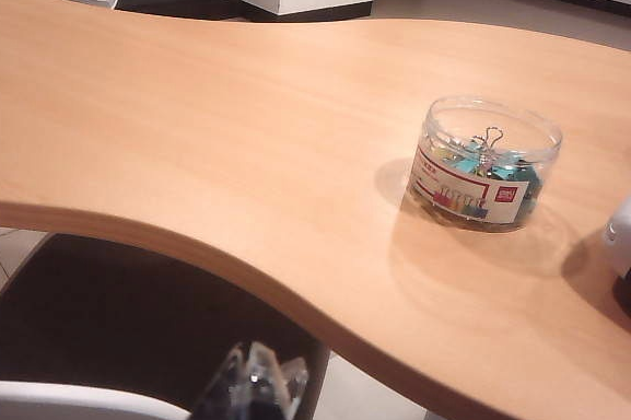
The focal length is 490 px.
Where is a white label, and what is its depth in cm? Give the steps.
Position in the image: (471, 197)
Opposite edges: (411, 172), (518, 207)
Size in pixels = √((518 − 411)² + (207 − 172)²) = 113 px
Physical size ≈ 8.1 cm
Distance from the camera = focal length × physical size ÷ size in pixels = 490 × 8.1 ÷ 113 = 35.1 cm
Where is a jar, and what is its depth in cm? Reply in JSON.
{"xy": [486, 154], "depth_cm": 35.5}
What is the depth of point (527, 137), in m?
0.39
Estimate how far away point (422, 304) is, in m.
0.30
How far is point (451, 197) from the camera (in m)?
0.37
